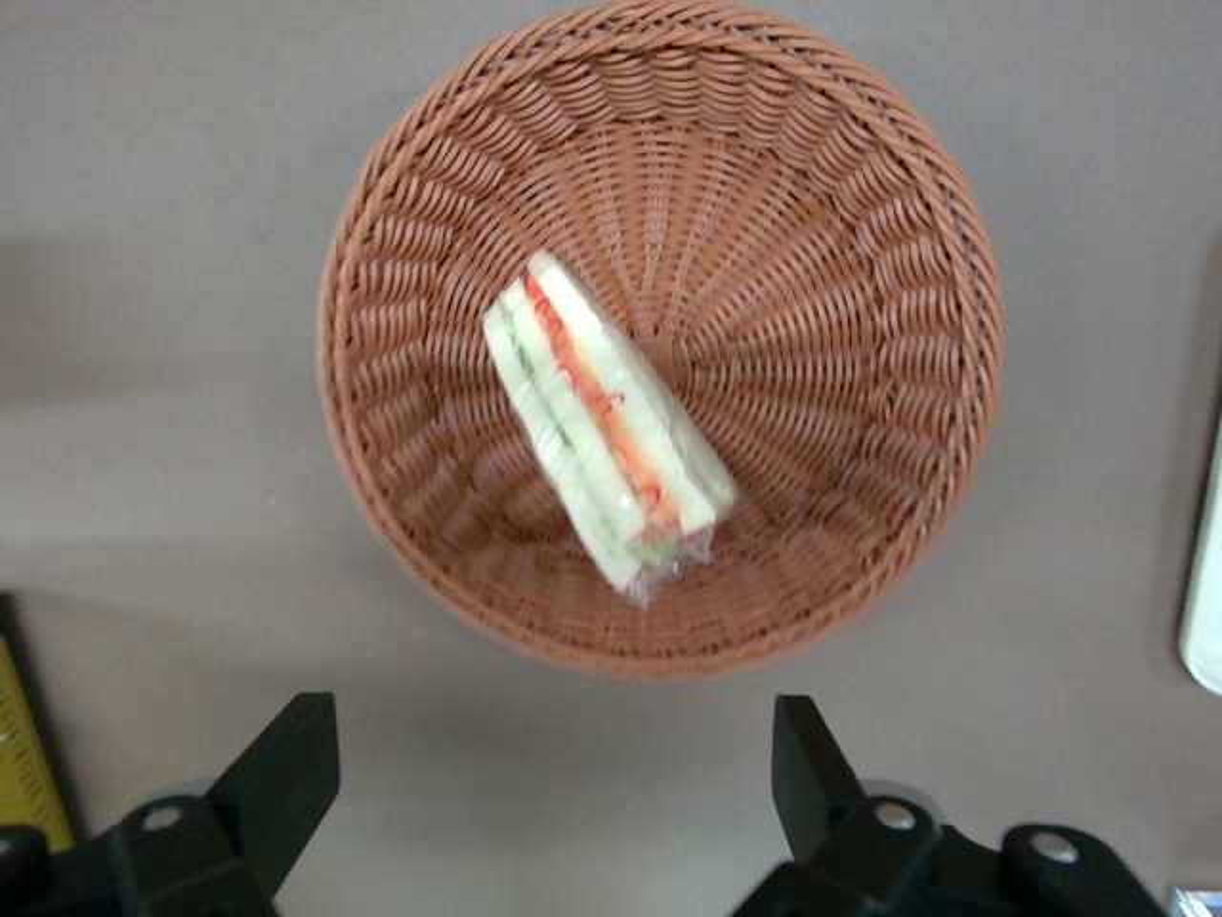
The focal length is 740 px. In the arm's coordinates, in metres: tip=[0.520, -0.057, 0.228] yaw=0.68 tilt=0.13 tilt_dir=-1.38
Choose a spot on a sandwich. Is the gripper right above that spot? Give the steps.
Sandwich: pixel (602, 449)
Where the gripper would land: (600, 525)
Gap right in the picture: about 0.000 m
Gap up in the picture: about 0.024 m
Picture right, in the arm's axes = (cos(yaw), sin(yaw)) = (cos(0.68), sin(0.68)) = (0.778, 0.629)
Picture up, in the arm's axes = (-sin(yaw), cos(yaw)) = (-0.629, 0.778)
Move = gap right * picture right + gap up * picture up = 0.000 * (0.778, 0.629) + 0.024 * (-0.629, 0.778) = (-0.015, 0.019) m
Target = tip + move = (0.520, -0.057) + (-0.015, 0.019) = (0.505, -0.038) m
Distance to move = sqrt((-0.015)^2 + 0.019^2) = 0.024 m
Lined up (within 0.02 m)? 0.024 >= 0.02, so no
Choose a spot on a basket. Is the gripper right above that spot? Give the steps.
Basket: pixel (841, 287)
Where the gripper would land: (600, 525)
Gap right in the picture: about 0.105 m
Gap up in the picture: about 0.079 m
Picture right, in the arm's axes = (cos(yaw), sin(yaw)) = (cos(0.68), sin(0.68)) = (0.778, 0.629)
Picture up, in the arm's axes = (-sin(yaw), cos(yaw)) = (-0.629, 0.778)
Move = gap right * picture right + gap up * picture up = 0.105 * (0.778, 0.629) + 0.079 * (-0.629, 0.778) = (0.032, 0.128) m
Target = tip + move = (0.520, -0.057) + (0.032, 0.128) = (0.552, 0.071) m
Distance to move = sqrt(0.032^2 + 0.128^2) = 0.132 m
Lined up (within 0.02 m)? 0.132 >= 0.02, so no
